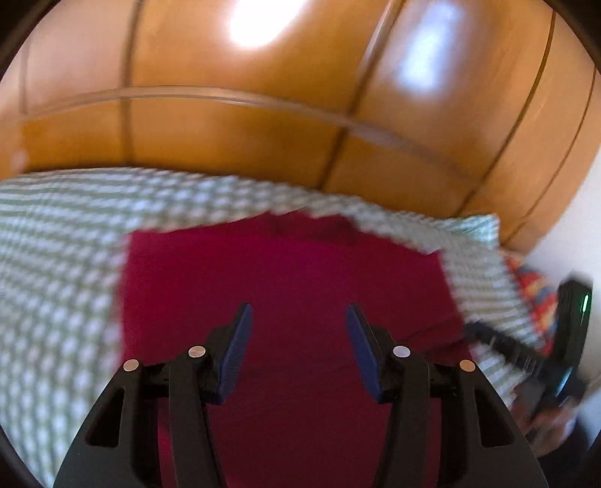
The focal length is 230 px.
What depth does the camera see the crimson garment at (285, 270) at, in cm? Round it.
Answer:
25 centimeters.
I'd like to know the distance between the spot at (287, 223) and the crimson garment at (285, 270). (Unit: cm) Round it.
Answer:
7 centimeters.
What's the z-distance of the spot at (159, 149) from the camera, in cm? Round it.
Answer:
31 centimeters.
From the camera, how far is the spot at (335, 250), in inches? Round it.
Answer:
12 inches.
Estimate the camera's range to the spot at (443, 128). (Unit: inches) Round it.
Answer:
12 inches.
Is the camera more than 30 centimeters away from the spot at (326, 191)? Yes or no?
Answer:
Yes.
